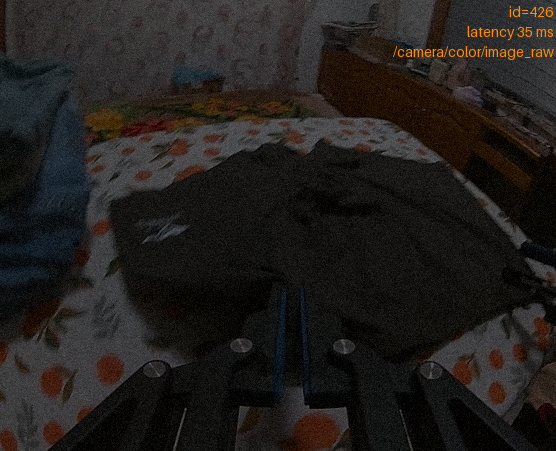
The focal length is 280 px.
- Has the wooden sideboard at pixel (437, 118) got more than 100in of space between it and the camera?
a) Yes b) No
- b) No
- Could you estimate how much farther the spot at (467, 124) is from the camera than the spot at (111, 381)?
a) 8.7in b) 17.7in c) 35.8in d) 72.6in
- c) 35.8in
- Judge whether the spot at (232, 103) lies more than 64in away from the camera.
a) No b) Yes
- a) No
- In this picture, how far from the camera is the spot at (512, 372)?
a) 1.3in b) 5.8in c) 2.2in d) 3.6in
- b) 5.8in
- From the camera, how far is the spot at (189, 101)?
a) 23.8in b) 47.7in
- b) 47.7in
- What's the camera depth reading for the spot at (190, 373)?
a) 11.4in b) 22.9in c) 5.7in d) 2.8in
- d) 2.8in
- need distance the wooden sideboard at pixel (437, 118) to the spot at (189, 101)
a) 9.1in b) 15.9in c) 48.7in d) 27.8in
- c) 48.7in
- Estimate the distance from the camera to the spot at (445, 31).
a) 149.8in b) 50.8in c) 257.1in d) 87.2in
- b) 50.8in
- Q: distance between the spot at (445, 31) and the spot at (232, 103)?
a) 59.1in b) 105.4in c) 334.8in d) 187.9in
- a) 59.1in
